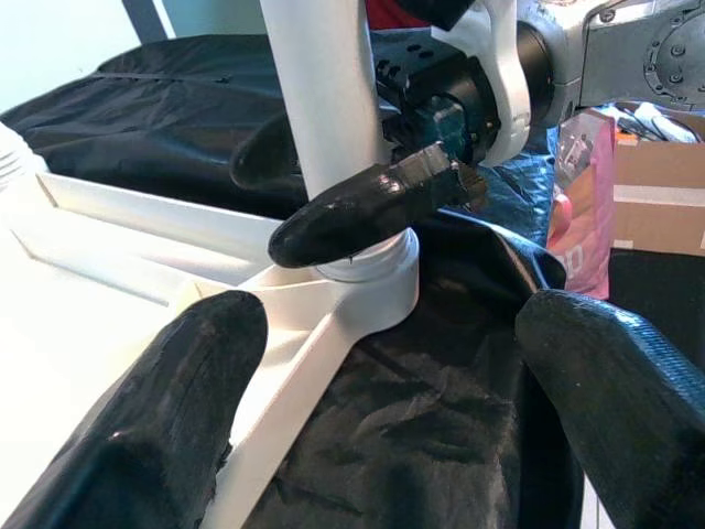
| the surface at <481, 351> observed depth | 0.20 meters |
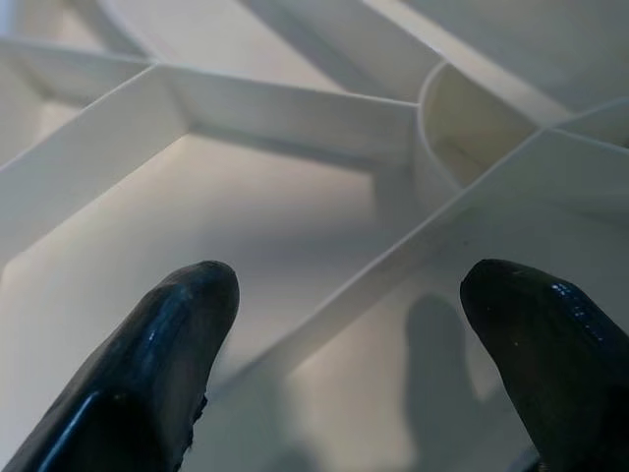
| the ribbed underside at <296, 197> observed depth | 0.15 meters |
